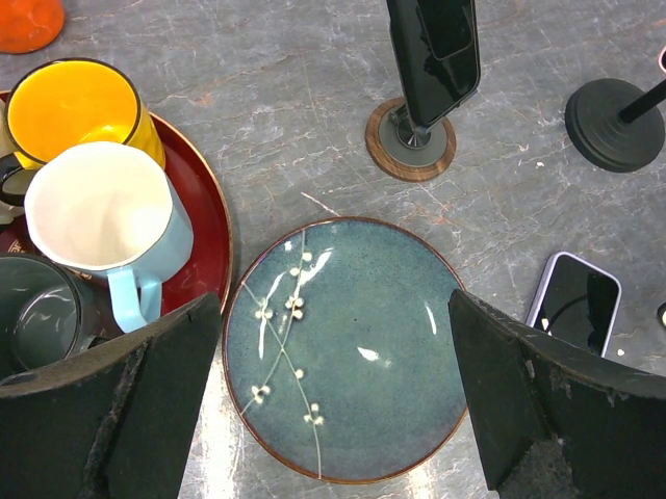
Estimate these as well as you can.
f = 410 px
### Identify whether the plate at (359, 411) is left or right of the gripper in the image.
right

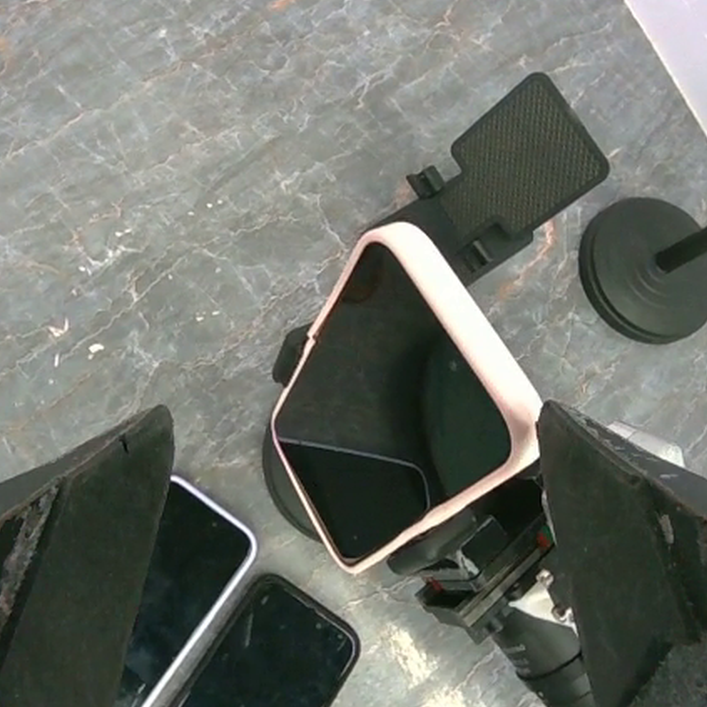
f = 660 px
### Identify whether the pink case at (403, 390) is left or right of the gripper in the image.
right

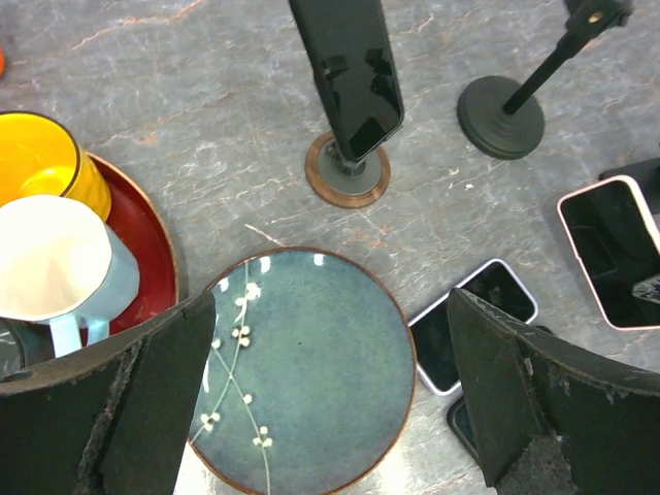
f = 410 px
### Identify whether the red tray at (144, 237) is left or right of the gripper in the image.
left

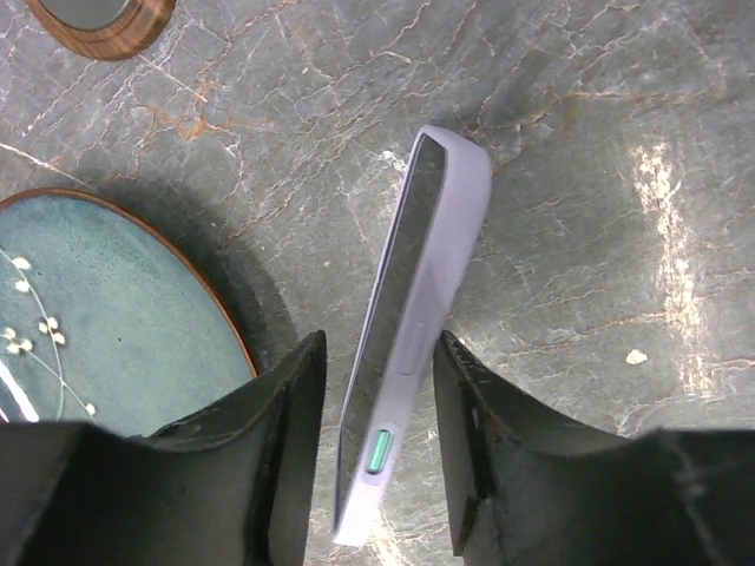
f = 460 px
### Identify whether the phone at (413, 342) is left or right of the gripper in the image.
right

